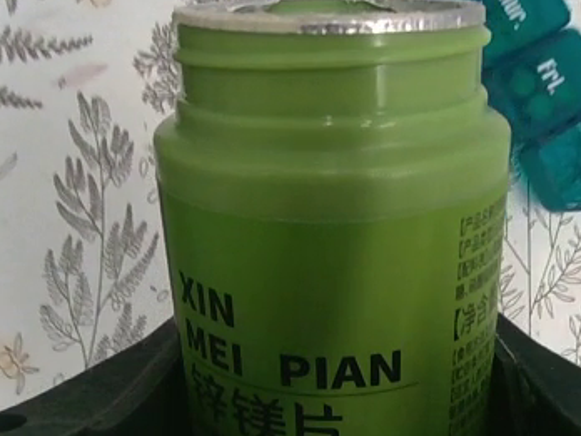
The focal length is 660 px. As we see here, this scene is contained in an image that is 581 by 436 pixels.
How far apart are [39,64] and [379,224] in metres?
0.191

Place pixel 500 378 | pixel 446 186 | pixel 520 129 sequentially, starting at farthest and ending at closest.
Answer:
pixel 520 129 > pixel 500 378 > pixel 446 186

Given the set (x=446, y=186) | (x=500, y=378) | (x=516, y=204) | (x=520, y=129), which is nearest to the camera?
(x=446, y=186)

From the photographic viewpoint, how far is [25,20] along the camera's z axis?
0.229 meters

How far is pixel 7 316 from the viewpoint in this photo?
225 millimetres

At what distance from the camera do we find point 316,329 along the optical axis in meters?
0.077

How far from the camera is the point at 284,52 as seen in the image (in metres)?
0.069

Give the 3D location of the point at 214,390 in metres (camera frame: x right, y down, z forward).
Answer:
(-0.010, 0.023, 0.088)

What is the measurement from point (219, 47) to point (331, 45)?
13mm

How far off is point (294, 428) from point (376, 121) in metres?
0.040

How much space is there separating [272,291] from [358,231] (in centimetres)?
1.3

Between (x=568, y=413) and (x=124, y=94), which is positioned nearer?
(x=568, y=413)

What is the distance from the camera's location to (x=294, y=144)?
2.82 inches

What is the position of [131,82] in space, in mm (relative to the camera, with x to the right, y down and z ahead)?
(-55, -47, 232)

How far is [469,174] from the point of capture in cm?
7.5

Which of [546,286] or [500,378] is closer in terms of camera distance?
[500,378]

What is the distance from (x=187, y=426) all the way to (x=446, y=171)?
63 mm

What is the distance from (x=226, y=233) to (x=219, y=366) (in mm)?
20

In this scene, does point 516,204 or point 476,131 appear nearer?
point 476,131

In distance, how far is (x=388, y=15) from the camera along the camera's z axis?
6.8 cm

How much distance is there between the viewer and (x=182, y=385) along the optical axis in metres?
0.105

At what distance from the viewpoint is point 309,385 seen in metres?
0.080

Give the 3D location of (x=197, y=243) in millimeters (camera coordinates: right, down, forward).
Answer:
(-11, 3, 80)
